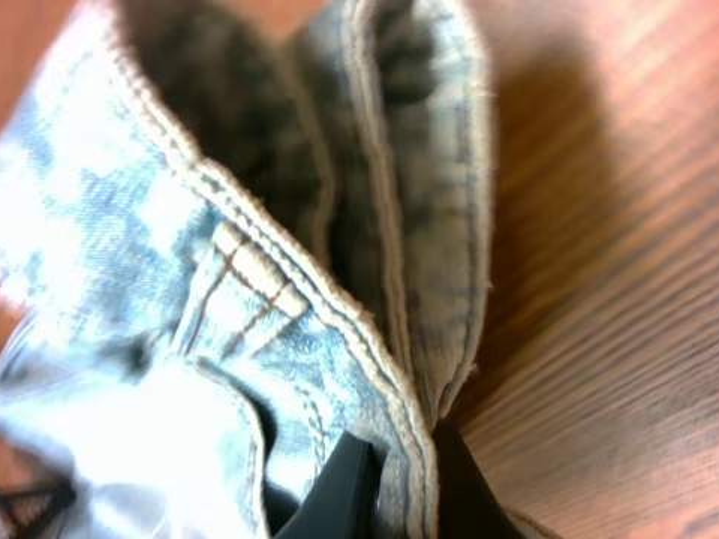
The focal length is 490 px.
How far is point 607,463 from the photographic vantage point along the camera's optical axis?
0.178 meters

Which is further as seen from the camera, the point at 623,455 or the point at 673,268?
the point at 623,455

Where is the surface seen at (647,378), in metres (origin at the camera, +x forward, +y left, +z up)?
(0.159, -0.099, -0.037)

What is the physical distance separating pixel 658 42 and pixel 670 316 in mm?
83

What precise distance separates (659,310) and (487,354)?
6.4 cm

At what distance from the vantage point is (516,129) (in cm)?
15.5

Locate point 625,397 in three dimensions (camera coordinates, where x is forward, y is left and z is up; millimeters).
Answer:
(165, -95, -46)

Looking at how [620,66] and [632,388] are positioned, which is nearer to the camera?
[620,66]

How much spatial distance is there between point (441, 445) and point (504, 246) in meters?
0.107

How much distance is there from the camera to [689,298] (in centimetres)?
14.4

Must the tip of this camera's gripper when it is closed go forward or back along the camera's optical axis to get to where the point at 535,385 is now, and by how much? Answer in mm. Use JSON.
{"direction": "forward", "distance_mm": 88}

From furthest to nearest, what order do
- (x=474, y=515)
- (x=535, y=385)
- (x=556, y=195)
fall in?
1. (x=535, y=385)
2. (x=556, y=195)
3. (x=474, y=515)

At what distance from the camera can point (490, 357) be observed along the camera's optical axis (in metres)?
0.189

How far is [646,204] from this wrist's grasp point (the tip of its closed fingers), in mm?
108

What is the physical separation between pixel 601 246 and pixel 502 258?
34 millimetres

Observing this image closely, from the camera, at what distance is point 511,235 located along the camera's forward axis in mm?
168

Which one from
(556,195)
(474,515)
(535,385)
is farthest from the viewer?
(535,385)

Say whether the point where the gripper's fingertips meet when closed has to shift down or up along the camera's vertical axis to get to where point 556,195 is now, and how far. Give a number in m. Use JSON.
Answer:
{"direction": "up", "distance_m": 0.059}

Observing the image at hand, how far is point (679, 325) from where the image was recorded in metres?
0.148

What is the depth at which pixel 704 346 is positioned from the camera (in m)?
0.146

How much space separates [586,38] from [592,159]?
3.5 centimetres

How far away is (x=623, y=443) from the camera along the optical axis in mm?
172

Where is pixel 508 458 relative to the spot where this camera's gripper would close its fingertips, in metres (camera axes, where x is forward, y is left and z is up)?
(0.107, -0.055, -0.046)

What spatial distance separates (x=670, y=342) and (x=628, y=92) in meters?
0.081

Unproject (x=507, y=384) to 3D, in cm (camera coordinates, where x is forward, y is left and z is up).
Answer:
(18.9, -5.9, -4.6)

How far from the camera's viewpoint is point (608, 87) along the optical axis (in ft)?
0.449
